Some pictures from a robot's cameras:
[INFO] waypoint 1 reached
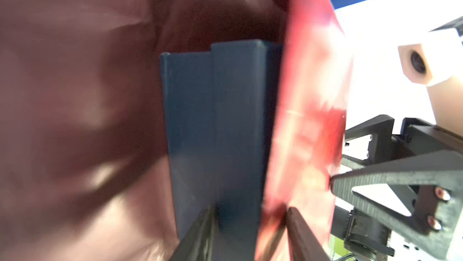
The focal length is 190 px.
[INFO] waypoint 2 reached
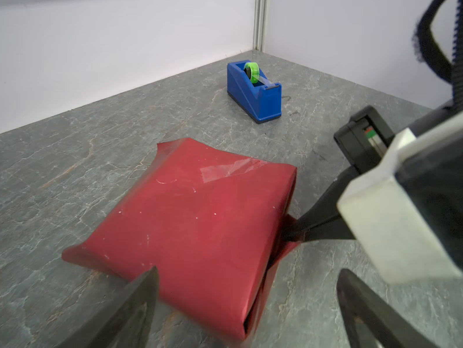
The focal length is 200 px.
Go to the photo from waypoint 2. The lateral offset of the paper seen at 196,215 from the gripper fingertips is 3.7 cm to the left.
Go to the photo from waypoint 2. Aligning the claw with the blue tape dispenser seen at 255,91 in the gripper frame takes 2.9 cm to the right and 4.1 cm up.
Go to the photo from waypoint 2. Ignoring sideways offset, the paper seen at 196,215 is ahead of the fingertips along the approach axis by 7.0 cm.
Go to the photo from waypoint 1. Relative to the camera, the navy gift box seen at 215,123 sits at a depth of 9.0 cm.
